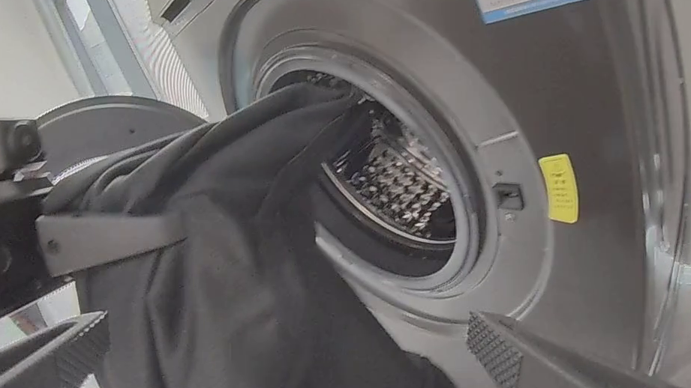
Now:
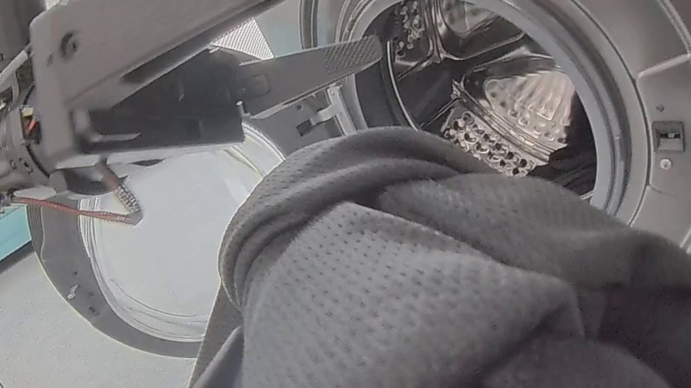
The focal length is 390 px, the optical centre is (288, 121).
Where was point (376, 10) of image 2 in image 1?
[276, 75]
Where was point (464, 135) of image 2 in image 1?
[383, 171]
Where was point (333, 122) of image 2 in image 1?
hidden
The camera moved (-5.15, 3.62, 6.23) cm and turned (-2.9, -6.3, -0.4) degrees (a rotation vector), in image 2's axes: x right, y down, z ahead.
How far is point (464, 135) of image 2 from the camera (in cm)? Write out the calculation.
Match in image 1: (383, 171)
Lens distortion: too large to triangulate
Estimated depth: about 66.0 cm
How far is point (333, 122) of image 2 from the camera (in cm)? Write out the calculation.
Match in image 1: hidden, so can't triangulate
Estimated depth: about 53.0 cm
